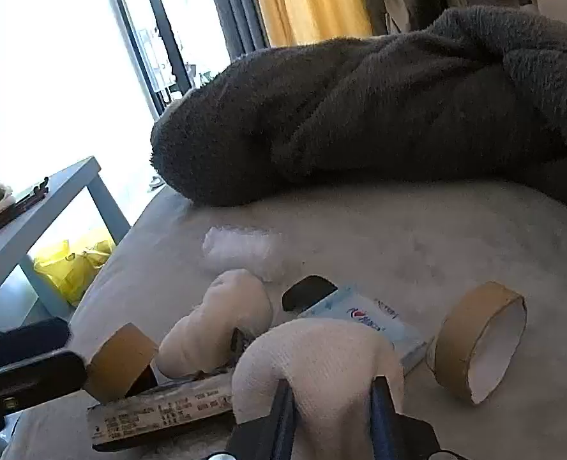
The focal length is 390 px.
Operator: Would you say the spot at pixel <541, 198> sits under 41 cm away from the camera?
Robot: Yes.
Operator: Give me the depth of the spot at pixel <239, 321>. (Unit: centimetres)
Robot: 17.7 cm.
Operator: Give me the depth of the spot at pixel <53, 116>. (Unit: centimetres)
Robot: 145.5 cm.
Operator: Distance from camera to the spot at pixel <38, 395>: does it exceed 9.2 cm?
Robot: Yes.
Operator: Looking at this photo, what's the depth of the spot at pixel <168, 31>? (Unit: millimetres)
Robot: 2097 mm.
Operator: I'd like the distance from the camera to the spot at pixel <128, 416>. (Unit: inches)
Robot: 5.6 in.
